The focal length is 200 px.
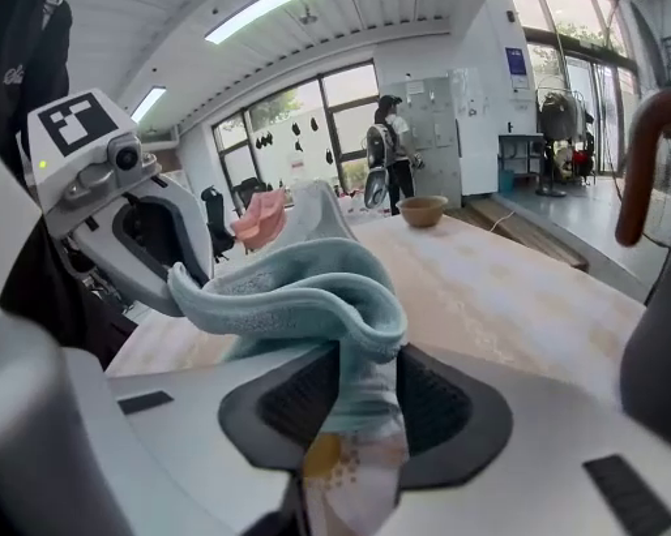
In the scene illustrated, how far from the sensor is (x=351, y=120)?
2.76 m

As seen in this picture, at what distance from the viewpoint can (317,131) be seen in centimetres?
300.0

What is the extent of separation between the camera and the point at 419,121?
191.2cm

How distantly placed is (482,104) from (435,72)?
0.77 metres

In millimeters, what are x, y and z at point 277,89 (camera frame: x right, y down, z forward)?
(-1158, -3126, 2670)

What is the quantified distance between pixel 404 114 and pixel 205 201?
278.2cm

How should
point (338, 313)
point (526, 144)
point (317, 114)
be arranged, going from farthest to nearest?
point (317, 114) > point (526, 144) > point (338, 313)

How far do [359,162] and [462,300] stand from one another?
135.68 inches

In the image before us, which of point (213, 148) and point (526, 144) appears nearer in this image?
point (526, 144)

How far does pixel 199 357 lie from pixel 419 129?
2.82 m

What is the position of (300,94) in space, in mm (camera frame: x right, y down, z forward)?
(-720, -3031, 2727)

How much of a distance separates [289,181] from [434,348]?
13.286 feet

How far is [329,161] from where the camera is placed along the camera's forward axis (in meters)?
3.22

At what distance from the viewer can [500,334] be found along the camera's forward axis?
13.9 cm

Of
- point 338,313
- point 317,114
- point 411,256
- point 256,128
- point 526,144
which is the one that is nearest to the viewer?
point 338,313

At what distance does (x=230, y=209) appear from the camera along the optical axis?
13.467 ft

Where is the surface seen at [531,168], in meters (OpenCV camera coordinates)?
(2.916, -1.433, 1.841)

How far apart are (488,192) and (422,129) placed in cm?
123.1

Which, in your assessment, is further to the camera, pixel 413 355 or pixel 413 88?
pixel 413 88

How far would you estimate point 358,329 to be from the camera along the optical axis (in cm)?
10.1

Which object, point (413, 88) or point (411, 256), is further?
point (413, 88)

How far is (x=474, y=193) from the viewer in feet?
6.91

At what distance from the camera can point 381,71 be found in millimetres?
2050
